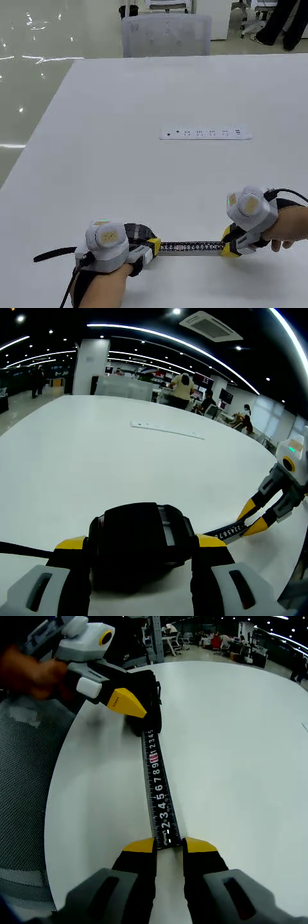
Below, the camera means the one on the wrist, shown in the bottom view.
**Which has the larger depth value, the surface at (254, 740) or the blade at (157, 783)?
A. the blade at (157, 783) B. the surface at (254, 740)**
B.

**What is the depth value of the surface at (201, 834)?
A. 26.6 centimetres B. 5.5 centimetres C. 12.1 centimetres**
C.

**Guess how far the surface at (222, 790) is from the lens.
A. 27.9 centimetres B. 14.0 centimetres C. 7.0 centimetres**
B.

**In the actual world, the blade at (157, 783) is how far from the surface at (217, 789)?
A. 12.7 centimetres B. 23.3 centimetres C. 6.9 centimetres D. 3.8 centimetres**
C.

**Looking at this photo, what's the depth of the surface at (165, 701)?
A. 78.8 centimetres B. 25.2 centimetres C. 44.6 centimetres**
B.

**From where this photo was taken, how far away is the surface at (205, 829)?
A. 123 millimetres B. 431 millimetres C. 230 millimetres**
A.

